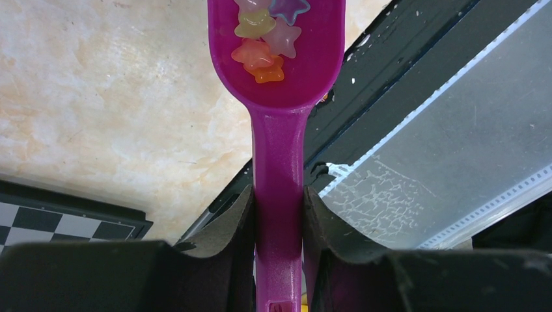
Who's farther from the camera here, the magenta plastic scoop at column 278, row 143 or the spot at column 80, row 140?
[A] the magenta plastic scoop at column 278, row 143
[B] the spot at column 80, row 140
B
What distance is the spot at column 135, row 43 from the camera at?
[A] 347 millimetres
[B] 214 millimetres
B
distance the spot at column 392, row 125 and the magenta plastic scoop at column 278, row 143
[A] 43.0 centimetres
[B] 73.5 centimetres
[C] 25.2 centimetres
C
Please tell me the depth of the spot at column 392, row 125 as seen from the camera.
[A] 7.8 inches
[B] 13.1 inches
B
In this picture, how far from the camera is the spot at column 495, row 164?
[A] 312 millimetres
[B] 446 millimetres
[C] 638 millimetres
B
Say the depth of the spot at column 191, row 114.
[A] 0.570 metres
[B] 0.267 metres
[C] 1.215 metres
B
